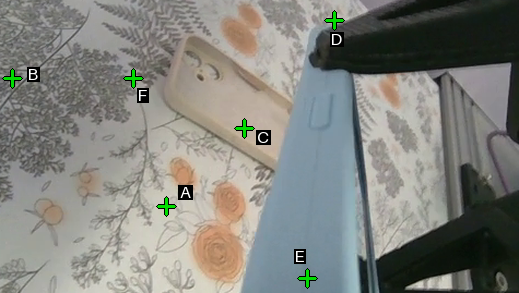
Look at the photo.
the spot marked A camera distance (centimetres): 28
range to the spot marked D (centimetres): 60
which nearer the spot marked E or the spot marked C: spot marked E
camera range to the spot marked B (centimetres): 26
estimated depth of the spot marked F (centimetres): 32
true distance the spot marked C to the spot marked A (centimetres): 10
